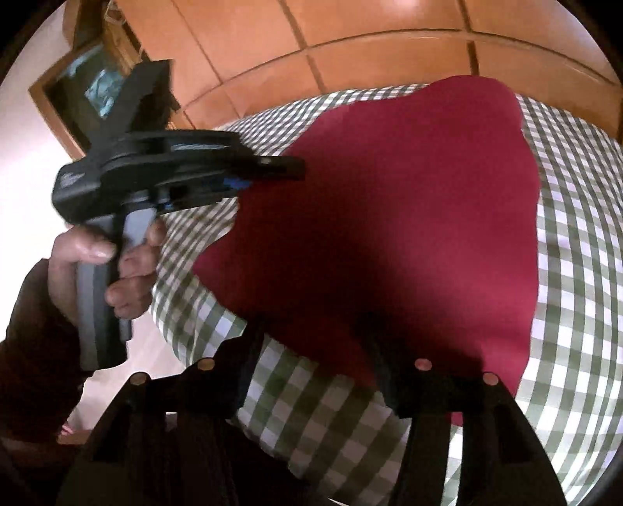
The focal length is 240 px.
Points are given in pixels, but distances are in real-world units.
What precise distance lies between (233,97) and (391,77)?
53.5 cm

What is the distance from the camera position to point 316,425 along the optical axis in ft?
0.392

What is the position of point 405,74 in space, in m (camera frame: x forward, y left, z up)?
(0.359, -0.195, 0.395)

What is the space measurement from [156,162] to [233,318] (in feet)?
0.441

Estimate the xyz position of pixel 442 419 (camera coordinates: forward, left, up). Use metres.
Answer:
(0.050, -0.037, -0.044)

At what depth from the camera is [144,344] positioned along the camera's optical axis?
1.207 m

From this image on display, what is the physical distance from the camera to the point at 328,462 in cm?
10.4

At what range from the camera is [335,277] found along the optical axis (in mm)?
139

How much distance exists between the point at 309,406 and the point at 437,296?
0.098 meters

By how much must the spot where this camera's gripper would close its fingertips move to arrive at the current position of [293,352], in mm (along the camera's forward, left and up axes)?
(20, 14, -22)

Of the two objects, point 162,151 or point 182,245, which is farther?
point 182,245

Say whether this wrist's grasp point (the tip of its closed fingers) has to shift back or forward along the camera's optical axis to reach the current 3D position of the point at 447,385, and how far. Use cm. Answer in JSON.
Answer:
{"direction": "back", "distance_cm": 6.5}

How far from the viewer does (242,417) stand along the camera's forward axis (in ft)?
0.451

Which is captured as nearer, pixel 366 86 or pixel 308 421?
pixel 308 421

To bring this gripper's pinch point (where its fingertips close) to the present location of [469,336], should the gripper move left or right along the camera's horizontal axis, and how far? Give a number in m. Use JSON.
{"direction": "right", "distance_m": 0.077}

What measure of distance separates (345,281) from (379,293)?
2.0 cm

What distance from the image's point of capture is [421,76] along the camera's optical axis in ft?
1.128

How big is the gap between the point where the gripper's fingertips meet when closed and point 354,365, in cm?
3.1

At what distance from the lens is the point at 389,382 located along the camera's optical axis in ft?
0.245

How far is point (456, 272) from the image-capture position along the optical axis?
10.7 cm

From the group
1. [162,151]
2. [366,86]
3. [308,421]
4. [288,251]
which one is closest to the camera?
[162,151]

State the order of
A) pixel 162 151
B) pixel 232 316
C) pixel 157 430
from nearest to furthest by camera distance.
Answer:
pixel 157 430, pixel 162 151, pixel 232 316

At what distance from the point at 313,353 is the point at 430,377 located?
0.263 feet

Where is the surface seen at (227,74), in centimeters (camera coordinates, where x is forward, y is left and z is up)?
(56.3, 27.6, 60.8)

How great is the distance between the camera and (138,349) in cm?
120.3

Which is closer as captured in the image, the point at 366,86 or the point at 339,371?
the point at 339,371

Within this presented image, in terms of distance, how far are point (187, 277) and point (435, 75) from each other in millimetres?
558
